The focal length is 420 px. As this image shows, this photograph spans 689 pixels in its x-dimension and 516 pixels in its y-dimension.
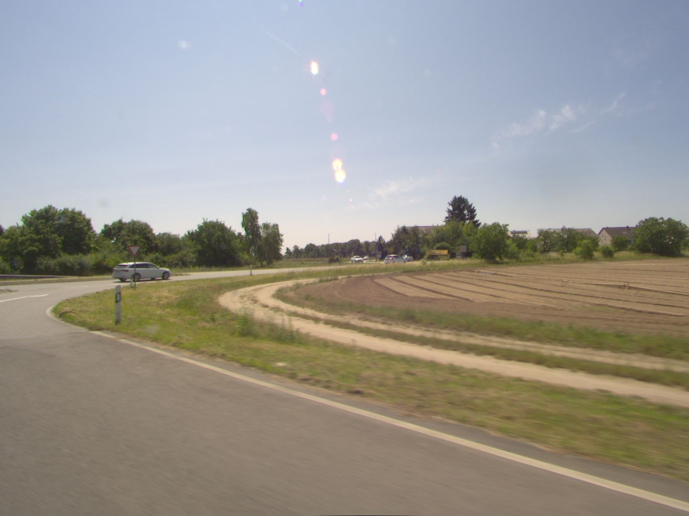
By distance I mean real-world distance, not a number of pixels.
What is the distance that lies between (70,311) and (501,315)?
42.7 feet

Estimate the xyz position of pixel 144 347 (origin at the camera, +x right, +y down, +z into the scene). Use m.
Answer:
(-3.77, 1.64, 8.18)

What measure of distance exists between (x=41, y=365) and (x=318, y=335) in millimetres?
5603

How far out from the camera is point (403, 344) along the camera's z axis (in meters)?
9.25

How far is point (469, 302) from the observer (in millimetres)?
16238

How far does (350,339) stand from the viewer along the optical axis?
10044 mm

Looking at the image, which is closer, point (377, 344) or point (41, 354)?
point (41, 354)

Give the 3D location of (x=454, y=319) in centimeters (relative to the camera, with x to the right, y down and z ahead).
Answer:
(298, 159, 1121)

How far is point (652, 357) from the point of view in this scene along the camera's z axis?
7519 mm

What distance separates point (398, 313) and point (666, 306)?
9599 millimetres

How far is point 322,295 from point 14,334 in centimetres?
1192

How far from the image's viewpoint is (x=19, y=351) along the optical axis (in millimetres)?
7826

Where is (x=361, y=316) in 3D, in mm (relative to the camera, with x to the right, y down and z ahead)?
(552, 1813, 13489)

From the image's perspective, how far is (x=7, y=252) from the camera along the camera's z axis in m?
60.3

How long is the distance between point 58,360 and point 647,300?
1906 cm

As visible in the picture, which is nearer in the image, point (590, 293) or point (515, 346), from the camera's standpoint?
point (515, 346)

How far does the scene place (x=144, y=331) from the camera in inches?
386

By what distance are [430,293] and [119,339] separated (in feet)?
46.7

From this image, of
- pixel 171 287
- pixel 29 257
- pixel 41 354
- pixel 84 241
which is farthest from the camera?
pixel 84 241

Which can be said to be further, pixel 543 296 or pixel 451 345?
pixel 543 296

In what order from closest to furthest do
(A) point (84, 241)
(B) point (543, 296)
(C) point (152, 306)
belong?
(C) point (152, 306) → (B) point (543, 296) → (A) point (84, 241)

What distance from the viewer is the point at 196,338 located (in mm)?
9137

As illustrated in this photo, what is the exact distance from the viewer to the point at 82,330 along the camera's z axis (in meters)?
10.5
